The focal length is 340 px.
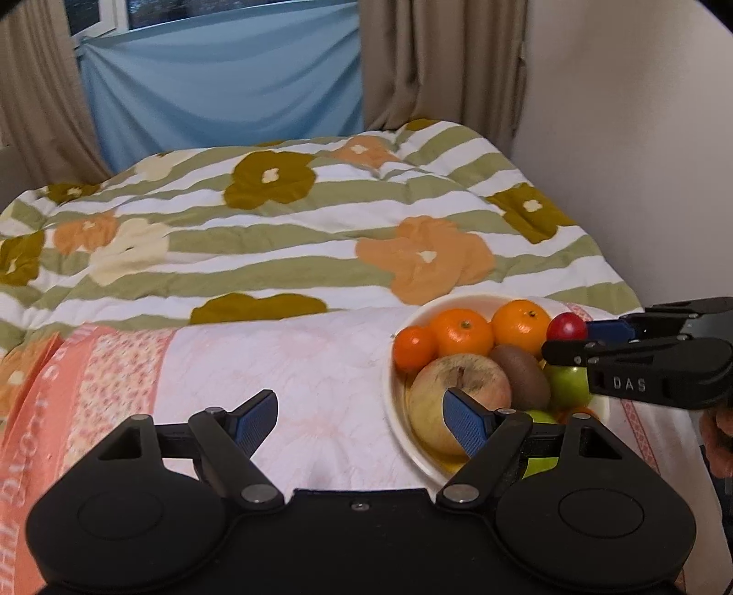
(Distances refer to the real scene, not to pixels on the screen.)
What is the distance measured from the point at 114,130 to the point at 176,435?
5.269 feet

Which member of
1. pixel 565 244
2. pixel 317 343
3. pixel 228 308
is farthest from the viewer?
pixel 565 244

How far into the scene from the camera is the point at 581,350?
7.36 inches

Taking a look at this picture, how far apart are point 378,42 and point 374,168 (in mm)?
502

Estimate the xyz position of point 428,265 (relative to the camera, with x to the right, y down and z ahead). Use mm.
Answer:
(130, -104, 656)

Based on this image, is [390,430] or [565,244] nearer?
[390,430]

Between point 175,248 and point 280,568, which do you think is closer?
point 280,568

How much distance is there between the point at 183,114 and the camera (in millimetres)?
1073

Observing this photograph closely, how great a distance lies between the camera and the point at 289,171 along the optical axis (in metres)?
0.812

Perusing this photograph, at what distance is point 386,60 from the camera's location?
2.975 feet

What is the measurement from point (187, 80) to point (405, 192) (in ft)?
3.397

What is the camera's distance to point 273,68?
3.391 ft

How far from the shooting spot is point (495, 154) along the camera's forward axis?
0.907 m

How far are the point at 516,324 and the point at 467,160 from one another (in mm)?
826

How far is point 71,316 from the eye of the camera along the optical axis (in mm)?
589

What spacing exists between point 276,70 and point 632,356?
1421mm

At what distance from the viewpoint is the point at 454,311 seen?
0.280 meters

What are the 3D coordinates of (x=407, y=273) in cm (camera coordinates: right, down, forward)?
(8.8, -8.7, 64.3)

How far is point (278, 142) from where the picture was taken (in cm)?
111.0

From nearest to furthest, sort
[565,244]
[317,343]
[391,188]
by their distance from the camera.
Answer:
[317,343]
[565,244]
[391,188]

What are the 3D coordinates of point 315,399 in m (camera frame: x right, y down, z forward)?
(-0.038, 0.067, 0.278)

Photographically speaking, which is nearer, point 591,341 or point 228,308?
point 591,341

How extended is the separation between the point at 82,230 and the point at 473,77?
1.423 meters
